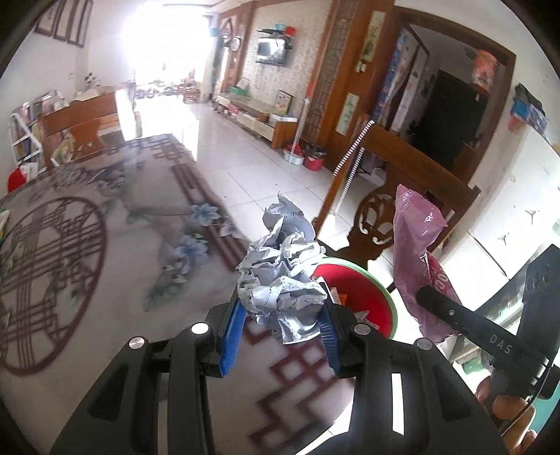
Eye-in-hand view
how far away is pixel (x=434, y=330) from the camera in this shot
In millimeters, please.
146 mm.

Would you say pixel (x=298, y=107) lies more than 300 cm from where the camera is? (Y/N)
N.

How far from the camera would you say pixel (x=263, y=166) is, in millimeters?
2115 mm.

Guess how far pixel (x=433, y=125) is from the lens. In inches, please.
96.6 in.

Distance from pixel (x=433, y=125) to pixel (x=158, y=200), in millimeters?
3787 mm.

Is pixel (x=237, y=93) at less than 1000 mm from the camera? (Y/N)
N.

